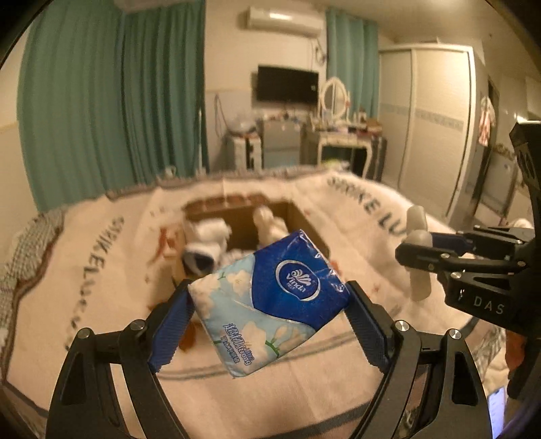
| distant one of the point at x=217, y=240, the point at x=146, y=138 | the point at x=146, y=138 |
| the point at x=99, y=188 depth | 1.20 meters |
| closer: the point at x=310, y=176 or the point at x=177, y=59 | the point at x=310, y=176 |
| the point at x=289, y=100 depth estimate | 1.99 meters |
